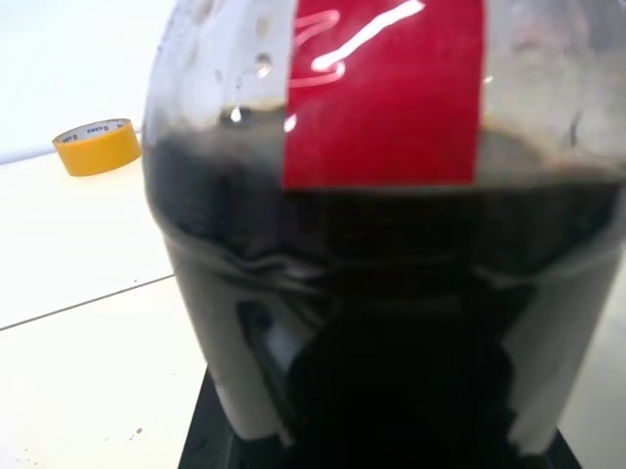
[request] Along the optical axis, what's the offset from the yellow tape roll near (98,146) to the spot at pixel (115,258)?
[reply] -5.3 inches
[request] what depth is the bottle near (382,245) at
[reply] 4.0 inches
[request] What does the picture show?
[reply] A clear container of dark liquid with a red label is seen very close up, with a yellow roll of tape on a white surface behind it.
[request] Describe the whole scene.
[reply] A clear container partly filled with dark liquid takes up most of the view, with part of a red label near the top. Behind it to the left, a yellow roll of tape rests on a white surface crossed by a thin dark line. The background is bright and pale.
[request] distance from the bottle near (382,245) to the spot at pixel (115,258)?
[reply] 9.3 inches
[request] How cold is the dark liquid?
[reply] I can't tell its temperature from a photo.
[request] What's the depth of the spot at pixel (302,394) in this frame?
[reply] 3.4 inches
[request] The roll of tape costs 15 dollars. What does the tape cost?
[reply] 15 dollars.
